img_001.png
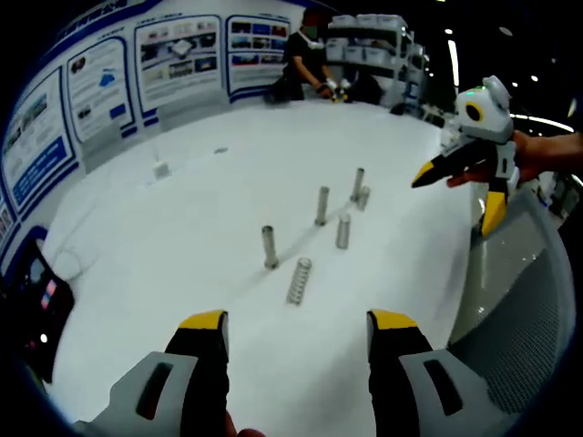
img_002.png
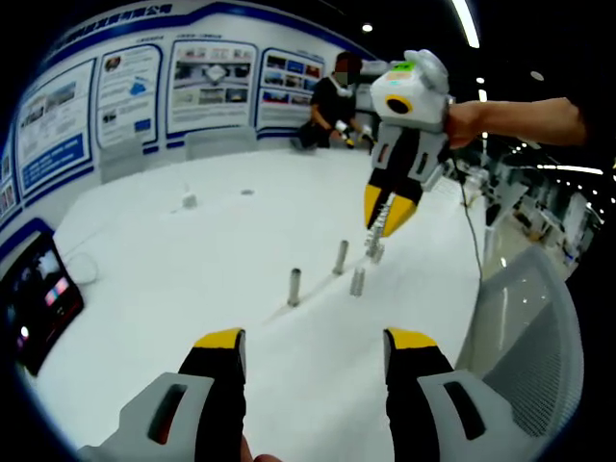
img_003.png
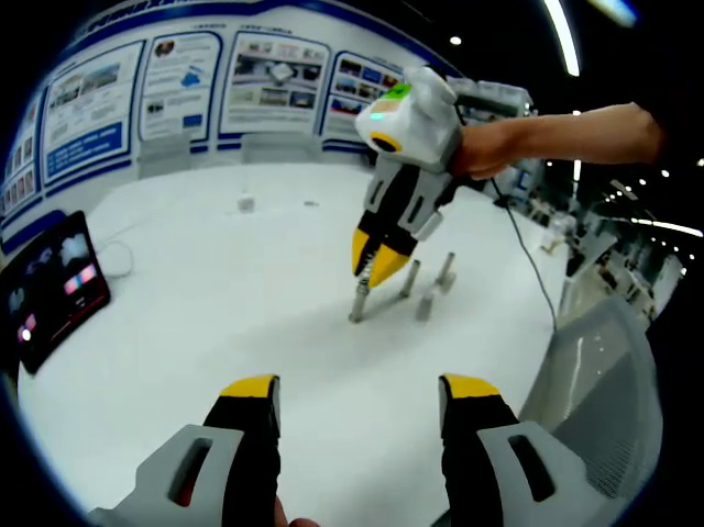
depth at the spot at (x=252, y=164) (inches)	36.8
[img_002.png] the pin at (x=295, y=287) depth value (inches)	9.2
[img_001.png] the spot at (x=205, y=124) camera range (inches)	29.4
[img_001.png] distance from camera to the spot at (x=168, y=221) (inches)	10.6
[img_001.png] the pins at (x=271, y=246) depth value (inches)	7.5
